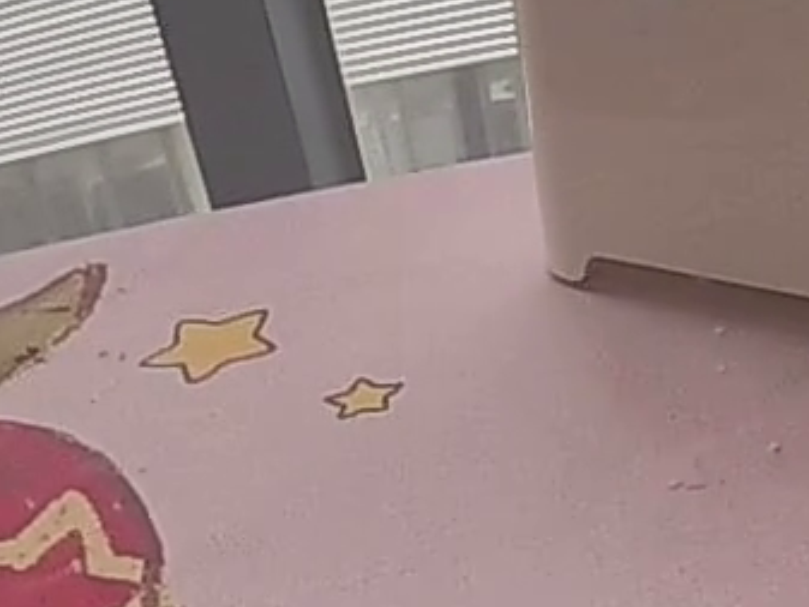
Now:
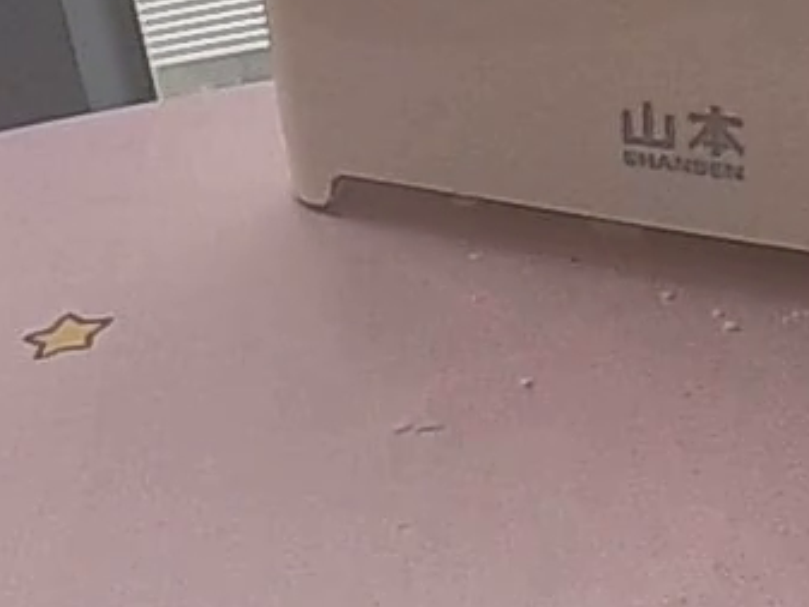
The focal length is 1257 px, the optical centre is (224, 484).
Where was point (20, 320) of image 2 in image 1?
[317, 382]
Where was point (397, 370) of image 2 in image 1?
[663, 434]
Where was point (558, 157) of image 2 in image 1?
[794, 247]
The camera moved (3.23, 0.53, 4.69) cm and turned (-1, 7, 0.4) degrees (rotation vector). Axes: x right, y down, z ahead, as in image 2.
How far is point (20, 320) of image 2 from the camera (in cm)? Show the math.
In image 1: (317, 382)
Lens distortion: small
Corrected for the turn = (317, 382) rotated by (1, -7, -0.4) degrees = (162, 360)
Disparity in x = 162 - 20 = 142 px
Pixels from centre = 162 - 224 = -62 px
Depth = (focal length * move right - pixels from centre * move ahead) / disparity = (1257 * 3.23 - (-62) * 4.69) / 142 = (4060.11 - (-290.78)) / 142 = 4350.89 / 142 = 30.6 cm
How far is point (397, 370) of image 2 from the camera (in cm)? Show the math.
In image 1: (663, 434)
Lens distortion: too large to triangulate
Depth: about 24.7 cm
